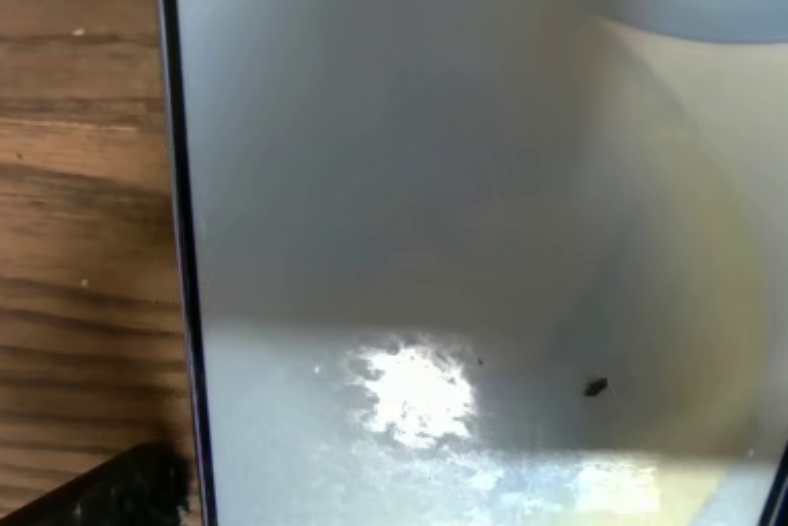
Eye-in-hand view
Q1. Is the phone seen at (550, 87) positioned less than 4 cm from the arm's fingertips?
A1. no

